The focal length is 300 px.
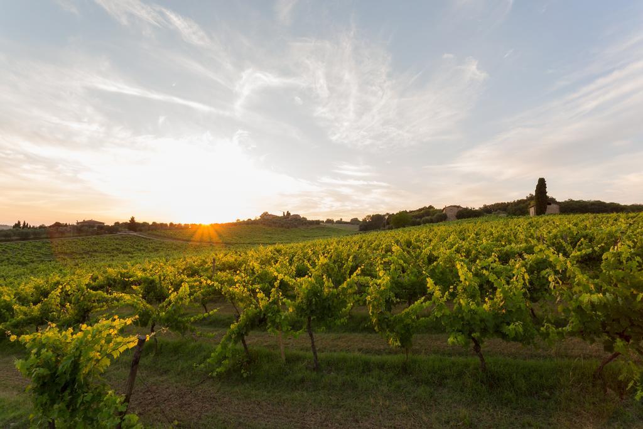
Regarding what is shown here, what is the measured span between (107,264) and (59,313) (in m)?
26.2

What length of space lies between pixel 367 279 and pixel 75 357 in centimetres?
730

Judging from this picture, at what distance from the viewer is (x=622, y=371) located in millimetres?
6125

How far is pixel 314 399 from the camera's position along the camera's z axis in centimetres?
755

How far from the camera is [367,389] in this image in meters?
7.78

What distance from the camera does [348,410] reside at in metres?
7.05

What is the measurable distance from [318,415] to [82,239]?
6503cm

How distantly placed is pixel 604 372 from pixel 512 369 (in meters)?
1.90

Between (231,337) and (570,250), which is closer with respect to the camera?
(231,337)

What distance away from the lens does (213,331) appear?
13.6 metres

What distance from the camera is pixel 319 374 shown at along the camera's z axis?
8.56 m

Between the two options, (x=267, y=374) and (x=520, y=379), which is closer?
(x=520, y=379)

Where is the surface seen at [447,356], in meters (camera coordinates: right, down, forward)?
(3.72, 4.19, 8.92)

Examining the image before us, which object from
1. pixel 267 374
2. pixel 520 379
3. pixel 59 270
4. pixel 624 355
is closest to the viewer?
pixel 624 355

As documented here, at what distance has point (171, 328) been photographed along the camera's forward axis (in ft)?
33.2

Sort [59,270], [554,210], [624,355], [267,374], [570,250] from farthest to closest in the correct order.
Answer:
1. [554,210]
2. [59,270]
3. [570,250]
4. [267,374]
5. [624,355]

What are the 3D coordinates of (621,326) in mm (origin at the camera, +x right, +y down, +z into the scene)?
(6047, 2262, 6074)

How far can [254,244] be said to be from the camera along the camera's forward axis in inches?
2485

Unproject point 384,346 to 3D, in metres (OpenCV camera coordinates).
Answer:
(2.14, 4.47, 10.23)

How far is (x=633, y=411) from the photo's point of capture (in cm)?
606

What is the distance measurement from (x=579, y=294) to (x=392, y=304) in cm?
631

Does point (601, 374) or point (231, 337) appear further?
point (231, 337)

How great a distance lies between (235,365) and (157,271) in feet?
33.2
